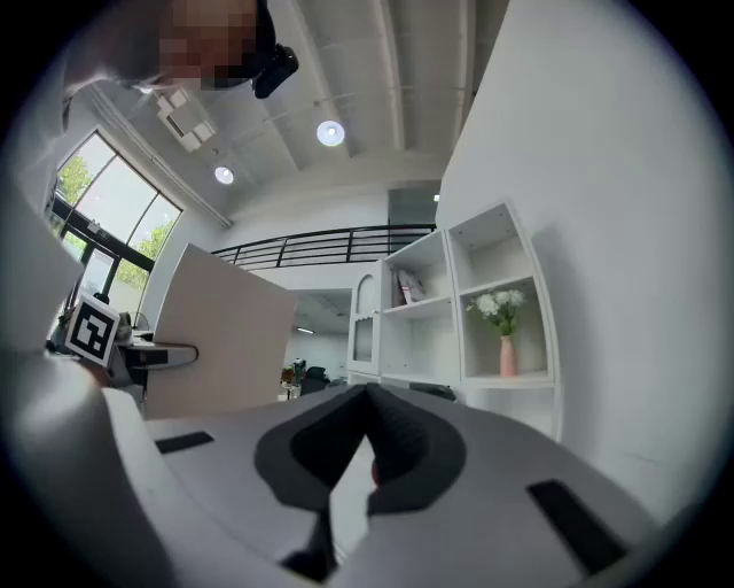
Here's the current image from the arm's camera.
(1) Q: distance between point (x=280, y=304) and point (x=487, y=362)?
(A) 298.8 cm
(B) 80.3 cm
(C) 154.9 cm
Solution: (B) 80.3 cm
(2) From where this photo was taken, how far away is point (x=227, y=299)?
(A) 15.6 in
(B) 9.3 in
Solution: (B) 9.3 in
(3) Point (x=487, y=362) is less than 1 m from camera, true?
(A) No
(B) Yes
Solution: (B) Yes
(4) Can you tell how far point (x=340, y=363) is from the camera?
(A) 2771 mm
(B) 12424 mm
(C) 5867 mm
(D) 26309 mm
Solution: (C) 5867 mm
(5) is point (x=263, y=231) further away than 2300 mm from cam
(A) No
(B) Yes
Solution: (B) Yes
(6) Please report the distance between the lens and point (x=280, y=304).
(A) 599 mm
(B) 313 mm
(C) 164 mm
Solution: (B) 313 mm
